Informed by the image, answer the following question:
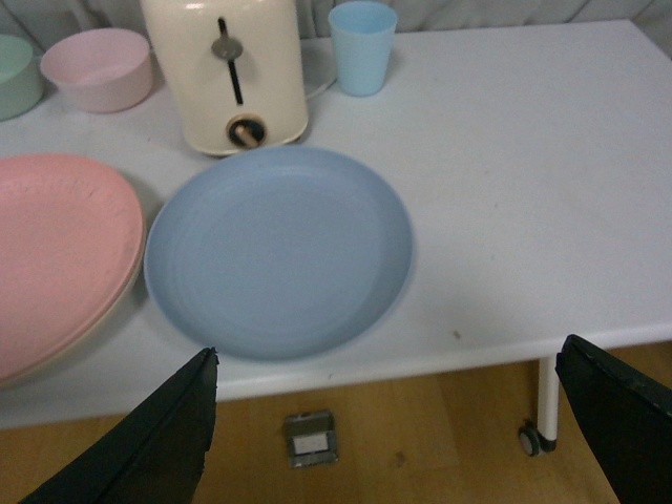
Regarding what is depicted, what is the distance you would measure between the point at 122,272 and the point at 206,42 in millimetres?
200

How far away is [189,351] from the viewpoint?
32.8 centimetres

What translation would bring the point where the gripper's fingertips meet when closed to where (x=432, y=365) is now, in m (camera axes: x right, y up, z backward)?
(0.066, -0.062, -0.222)

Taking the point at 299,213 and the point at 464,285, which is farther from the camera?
the point at 299,213

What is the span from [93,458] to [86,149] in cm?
48.4

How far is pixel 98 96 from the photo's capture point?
47.1 cm

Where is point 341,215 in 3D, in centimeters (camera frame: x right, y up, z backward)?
(0.5, 3.9, -39.3)

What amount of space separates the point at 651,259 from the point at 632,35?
0.416m

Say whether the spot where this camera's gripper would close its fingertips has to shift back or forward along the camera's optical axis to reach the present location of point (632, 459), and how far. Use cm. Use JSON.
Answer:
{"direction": "back", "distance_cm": 2.3}

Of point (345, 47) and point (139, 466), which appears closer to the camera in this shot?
point (139, 466)

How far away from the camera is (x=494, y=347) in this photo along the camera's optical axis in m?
0.327

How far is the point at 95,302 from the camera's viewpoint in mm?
328

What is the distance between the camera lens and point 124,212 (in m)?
0.378

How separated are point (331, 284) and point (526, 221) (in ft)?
0.663

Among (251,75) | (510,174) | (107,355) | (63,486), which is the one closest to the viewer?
(63,486)

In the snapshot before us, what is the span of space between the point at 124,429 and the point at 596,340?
36.0 centimetres

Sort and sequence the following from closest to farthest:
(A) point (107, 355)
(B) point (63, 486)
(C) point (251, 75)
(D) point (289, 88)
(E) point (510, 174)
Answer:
(B) point (63, 486) < (A) point (107, 355) < (C) point (251, 75) < (D) point (289, 88) < (E) point (510, 174)

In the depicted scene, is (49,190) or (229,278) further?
(49,190)

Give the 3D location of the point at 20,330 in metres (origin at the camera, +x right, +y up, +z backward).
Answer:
(-0.244, -0.057, -0.320)

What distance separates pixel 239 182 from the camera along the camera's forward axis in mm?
408

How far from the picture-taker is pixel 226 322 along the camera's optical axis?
331 mm

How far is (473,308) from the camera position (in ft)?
1.138

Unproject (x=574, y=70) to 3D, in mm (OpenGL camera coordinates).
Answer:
(317, 247, -550)

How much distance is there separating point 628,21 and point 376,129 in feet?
1.511

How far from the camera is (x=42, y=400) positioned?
0.304m

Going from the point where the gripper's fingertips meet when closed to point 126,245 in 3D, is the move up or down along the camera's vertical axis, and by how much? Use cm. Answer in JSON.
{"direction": "up", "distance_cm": 3.3}

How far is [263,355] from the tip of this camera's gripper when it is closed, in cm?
22.3
